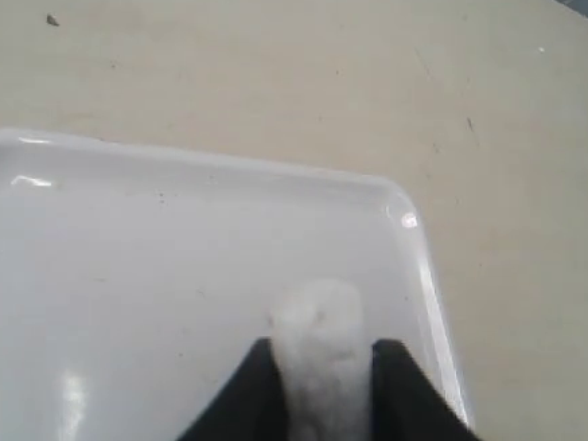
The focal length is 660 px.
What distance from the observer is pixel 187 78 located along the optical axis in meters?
0.33

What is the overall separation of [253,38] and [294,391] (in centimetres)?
29.4

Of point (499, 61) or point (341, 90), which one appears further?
point (499, 61)

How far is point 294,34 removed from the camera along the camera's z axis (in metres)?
0.40

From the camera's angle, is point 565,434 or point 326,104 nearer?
point 326,104

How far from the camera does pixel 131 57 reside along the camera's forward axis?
310 mm

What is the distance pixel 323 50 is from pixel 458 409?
226mm

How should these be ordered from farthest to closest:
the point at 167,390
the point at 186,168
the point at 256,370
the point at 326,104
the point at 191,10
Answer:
1. the point at 326,104
2. the point at 191,10
3. the point at 186,168
4. the point at 167,390
5. the point at 256,370

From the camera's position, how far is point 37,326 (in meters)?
0.24

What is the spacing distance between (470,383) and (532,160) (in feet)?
0.75

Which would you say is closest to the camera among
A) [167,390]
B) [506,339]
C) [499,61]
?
[167,390]

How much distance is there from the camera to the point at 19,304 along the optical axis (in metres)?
0.24

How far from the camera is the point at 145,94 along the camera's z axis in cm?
30.8

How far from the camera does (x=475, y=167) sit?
480 mm

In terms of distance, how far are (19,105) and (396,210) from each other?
21.4 centimetres

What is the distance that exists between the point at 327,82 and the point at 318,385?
31.5 cm

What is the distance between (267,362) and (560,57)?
25.37 inches

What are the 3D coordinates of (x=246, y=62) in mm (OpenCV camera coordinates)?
(-25, -86, 360)

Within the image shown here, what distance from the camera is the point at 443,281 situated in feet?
1.34

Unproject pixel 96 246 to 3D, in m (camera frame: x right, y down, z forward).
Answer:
(-0.077, 0.010, 0.264)

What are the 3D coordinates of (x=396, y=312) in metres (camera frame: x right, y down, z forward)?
(0.057, 0.051, 0.364)

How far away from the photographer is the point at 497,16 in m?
0.59

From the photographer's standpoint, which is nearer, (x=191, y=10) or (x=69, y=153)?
(x=69, y=153)
